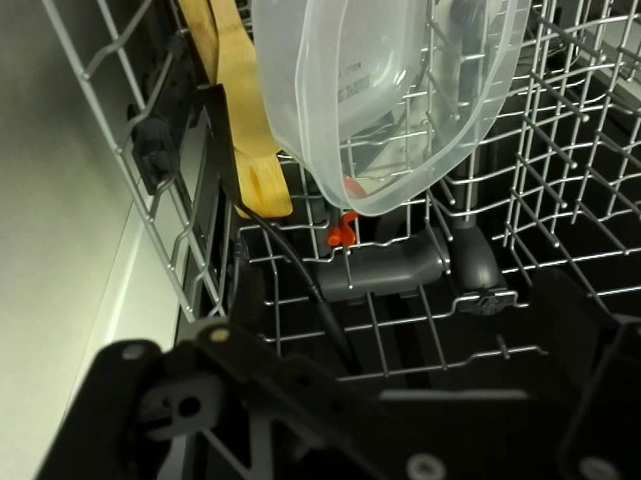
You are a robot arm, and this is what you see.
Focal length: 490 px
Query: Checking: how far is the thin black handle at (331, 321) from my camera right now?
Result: 47.4cm
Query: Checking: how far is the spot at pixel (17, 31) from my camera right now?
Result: 38.2cm
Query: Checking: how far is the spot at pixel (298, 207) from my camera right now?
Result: 50.2cm
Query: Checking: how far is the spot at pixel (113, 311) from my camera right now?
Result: 48.0cm
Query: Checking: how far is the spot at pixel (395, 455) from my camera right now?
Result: 7.2cm
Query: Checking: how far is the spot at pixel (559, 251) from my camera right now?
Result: 54.9cm
